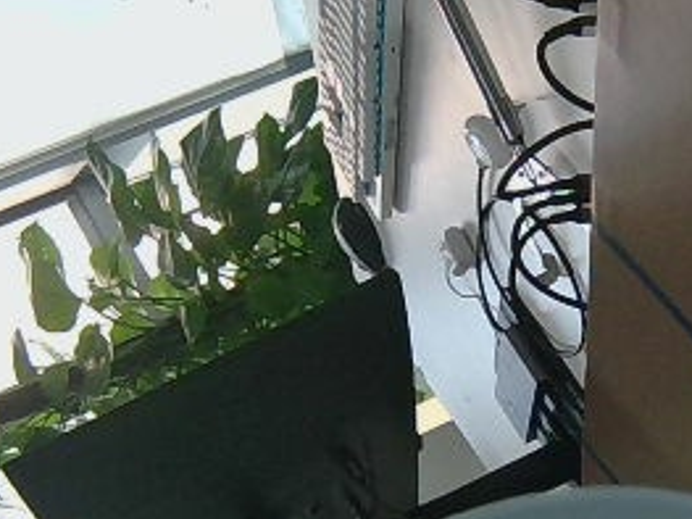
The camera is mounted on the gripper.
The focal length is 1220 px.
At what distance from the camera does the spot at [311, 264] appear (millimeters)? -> Roughly 2948 millimeters.
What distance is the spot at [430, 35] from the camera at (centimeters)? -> Its depth is about 106.0 centimeters.
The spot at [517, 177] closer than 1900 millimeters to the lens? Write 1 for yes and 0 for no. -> 1
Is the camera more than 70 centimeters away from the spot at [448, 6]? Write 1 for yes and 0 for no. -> 1
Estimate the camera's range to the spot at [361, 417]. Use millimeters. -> 1048 millimeters from the camera.
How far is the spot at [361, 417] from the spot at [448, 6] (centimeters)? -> Best guess: 35.5 centimeters.
